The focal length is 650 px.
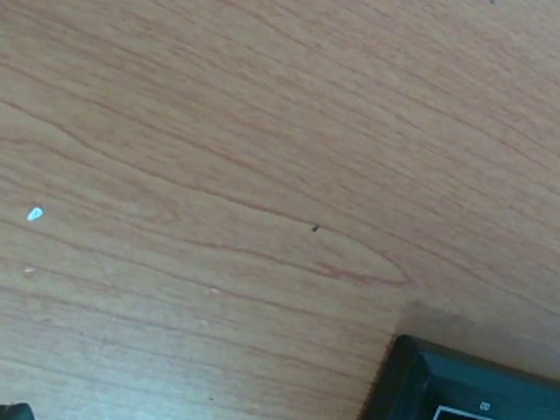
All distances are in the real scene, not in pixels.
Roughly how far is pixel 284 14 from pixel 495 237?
0.321ft

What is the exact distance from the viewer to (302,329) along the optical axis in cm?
19.6

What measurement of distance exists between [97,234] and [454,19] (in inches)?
4.61

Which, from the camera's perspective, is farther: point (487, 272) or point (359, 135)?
point (487, 272)

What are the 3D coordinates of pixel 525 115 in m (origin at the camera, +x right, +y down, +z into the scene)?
(0.078, -0.030, 0.200)

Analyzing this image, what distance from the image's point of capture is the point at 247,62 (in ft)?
0.573

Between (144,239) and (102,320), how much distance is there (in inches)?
0.98

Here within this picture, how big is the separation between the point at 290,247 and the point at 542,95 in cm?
9.4

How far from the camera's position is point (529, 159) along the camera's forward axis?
0.670 feet

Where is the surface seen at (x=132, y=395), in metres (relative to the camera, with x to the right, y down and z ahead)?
(-0.041, 0.052, 0.186)

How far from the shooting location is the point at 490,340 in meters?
0.215

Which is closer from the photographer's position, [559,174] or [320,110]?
[320,110]

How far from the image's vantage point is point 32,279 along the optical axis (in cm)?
17.2

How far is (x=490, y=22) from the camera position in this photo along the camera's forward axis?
7.51 inches

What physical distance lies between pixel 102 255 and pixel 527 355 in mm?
146

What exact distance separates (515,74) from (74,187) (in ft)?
0.436

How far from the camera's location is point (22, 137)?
0.164 meters

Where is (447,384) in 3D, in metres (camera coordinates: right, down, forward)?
(0.051, 0.053, 0.194)

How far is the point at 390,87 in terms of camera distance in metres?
0.187

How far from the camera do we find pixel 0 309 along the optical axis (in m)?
0.172
